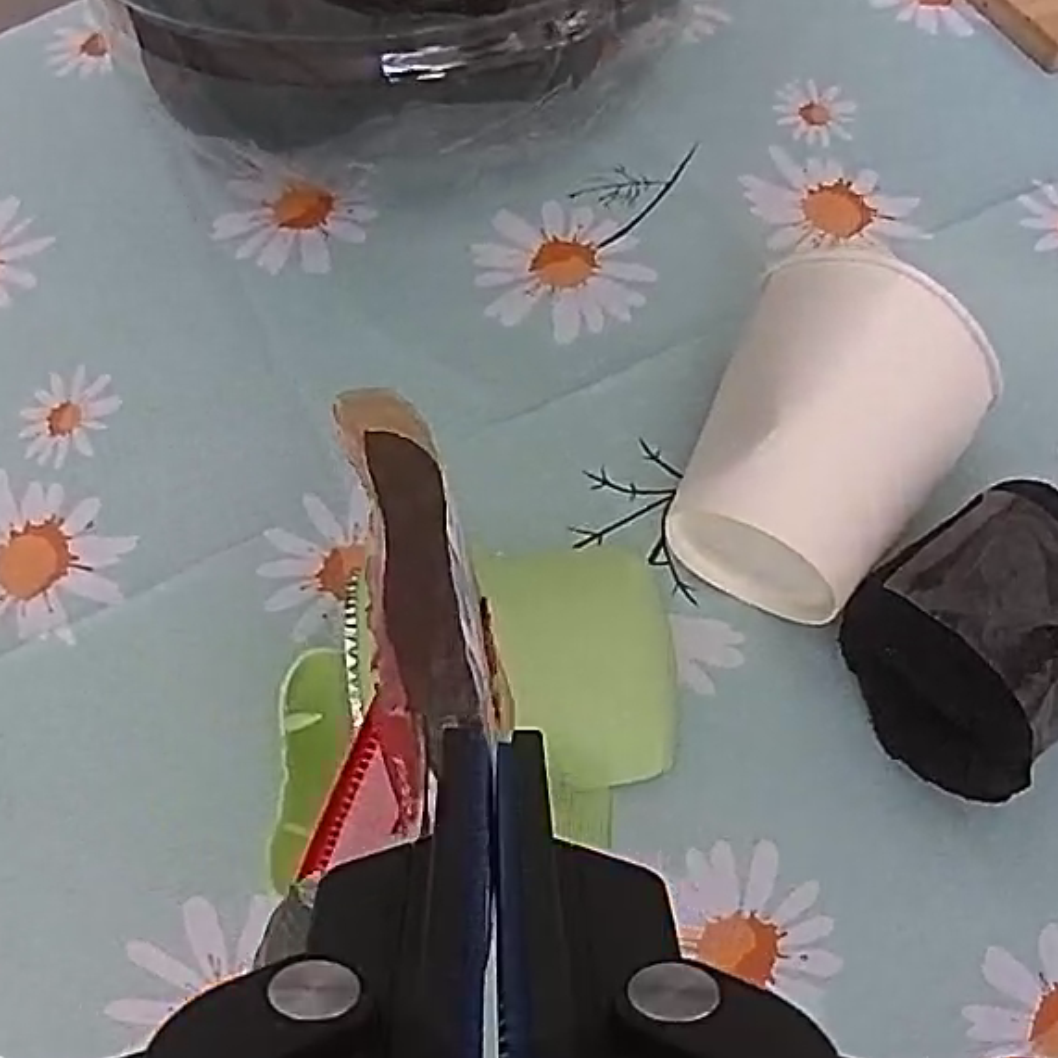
Input: Is the width of the paper cup under 1 inch? (yes/no)
Output: No.
Input: In which direction, left or right, would the paper cup need to slide to be horizontally centred in this wrist-camera image?
Output: Left.
